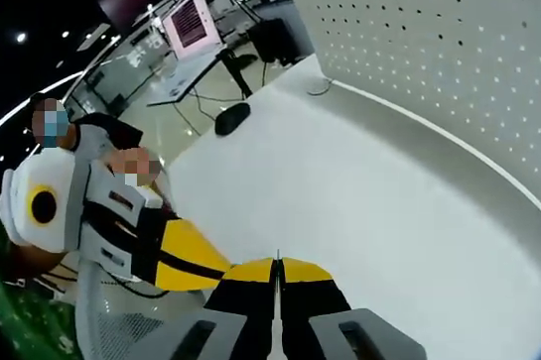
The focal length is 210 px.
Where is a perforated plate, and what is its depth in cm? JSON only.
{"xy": [389, 32], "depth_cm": 21.1}
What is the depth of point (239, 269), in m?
0.087
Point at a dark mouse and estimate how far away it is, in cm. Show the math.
Pixel: (235, 114)
Edges: (215, 133), (246, 103)
Size in the image = √((246 − 215)² + (133 − 103)²) = 43 px
Real size ≈ 10.0 cm
Distance from the camera = focal length × real size ÷ size in the image = 210 × 10.0 ÷ 43 = 48.8 cm
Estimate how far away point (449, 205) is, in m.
0.189
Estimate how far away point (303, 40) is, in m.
2.065
